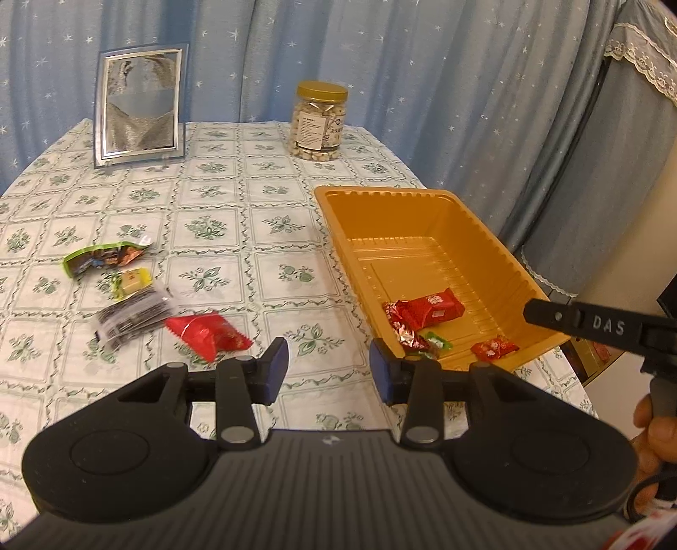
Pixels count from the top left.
Query: What depth would a depth sensor at the camera report for the red candy near x=207, y=333? I need it in m.
Result: 0.22 m.
Query: I'm wondering whether the red packet near x=431, y=310 is less wide than 0.02 m.
Result: No.
Query: Which has the larger depth value, the red packet near x=431, y=310 or the orange plastic tray?
Result: The orange plastic tray.
Query: I want to know how far the red packet near x=431, y=310 is from the red candy near x=207, y=333. I need it in m.
Result: 0.21 m.
